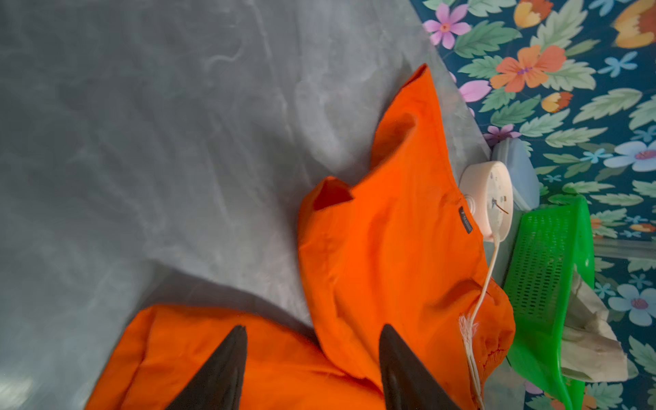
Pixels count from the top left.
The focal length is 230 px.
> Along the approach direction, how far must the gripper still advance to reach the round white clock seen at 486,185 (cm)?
26.7 centimetres
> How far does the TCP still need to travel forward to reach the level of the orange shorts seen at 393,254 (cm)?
15.1 centimetres
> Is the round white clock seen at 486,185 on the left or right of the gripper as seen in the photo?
right
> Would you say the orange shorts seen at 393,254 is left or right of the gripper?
right
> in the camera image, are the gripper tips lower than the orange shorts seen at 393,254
yes
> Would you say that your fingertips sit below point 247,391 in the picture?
no
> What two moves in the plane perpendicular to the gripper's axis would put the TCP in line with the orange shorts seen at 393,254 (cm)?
right: 9.3 centimetres, down: 7.5 centimetres
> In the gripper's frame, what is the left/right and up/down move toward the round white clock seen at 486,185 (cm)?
right: 27.1 centimetres, down: 4.3 centimetres
